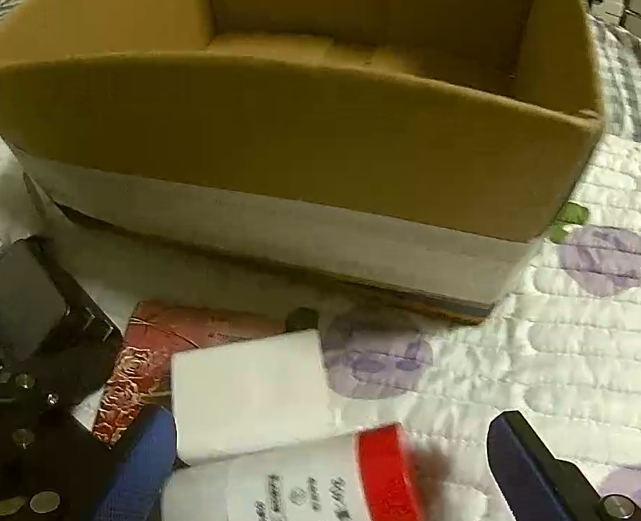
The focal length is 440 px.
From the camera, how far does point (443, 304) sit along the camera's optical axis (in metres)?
0.157

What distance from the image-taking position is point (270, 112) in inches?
3.79

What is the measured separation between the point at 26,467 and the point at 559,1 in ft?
0.789

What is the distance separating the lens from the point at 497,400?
0.141 meters

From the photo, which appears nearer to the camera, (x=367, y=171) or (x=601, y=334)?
(x=367, y=171)

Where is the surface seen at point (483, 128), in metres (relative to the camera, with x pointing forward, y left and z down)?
(0.082, -0.032, -0.027)

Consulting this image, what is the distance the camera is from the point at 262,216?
0.137 m

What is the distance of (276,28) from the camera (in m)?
0.275

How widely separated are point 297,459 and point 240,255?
0.087m

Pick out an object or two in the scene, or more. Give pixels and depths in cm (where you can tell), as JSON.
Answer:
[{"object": "open cardboard box", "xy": [304, 110], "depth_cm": 9.3}, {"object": "red cap", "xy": [391, 485], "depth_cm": 10.1}, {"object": "white plug adapter", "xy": [252, 391], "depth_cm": 13.8}, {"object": "red patterned packet", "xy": [162, 353]}]

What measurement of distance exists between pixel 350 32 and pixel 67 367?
0.250 meters

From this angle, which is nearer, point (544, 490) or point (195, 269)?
point (544, 490)

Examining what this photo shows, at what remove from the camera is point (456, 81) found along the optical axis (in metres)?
0.240

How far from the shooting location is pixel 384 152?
9.7cm

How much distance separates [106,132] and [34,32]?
0.098m

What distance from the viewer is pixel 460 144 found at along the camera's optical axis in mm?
87

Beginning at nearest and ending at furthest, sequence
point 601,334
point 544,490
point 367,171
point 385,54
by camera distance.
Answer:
point 544,490 → point 367,171 → point 601,334 → point 385,54

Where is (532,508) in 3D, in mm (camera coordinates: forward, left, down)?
(76, -45, 52)
